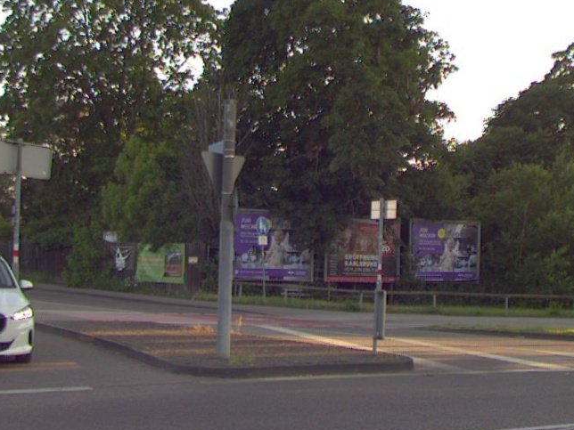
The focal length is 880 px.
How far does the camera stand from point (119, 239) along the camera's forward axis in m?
38.0

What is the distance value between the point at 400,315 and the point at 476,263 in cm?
1367

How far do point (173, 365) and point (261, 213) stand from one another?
72.2 ft

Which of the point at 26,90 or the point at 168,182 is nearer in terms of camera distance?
the point at 168,182

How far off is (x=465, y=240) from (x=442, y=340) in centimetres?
2085

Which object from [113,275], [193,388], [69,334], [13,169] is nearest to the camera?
[193,388]

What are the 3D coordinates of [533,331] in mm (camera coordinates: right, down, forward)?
(6130, 2822, 22307)

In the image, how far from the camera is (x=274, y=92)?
3315cm

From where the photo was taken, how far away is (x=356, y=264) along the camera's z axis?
119 feet

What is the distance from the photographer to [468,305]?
32.4 metres

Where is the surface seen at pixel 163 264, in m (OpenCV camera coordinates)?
(-4.97, 1.94, 35.29)

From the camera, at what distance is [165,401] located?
369 inches

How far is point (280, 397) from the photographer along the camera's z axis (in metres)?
9.95

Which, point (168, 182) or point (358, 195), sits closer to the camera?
point (358, 195)

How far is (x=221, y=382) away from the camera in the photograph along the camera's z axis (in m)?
11.1

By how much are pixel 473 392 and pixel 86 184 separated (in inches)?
1807

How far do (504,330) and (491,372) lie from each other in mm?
10159

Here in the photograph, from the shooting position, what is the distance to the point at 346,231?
3601 cm

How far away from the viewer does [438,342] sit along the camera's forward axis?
1811 centimetres

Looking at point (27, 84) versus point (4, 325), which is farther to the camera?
point (27, 84)

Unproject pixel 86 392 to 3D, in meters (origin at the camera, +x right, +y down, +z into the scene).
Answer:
(-2.29, 1.94, 9.87)

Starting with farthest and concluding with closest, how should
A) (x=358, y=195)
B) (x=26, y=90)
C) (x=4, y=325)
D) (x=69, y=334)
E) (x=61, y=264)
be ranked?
(x=26, y=90) > (x=61, y=264) > (x=358, y=195) > (x=69, y=334) > (x=4, y=325)

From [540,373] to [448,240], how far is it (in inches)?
1018
